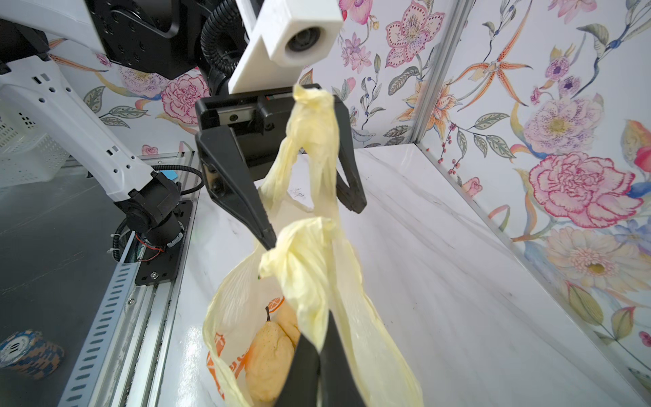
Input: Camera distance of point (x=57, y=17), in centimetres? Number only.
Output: 19.2
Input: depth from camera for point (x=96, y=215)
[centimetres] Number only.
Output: 54.0
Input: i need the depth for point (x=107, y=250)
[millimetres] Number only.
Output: 477
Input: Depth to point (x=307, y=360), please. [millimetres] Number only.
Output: 68
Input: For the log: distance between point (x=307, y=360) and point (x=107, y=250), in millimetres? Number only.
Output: 602
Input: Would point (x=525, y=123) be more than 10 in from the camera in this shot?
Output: yes
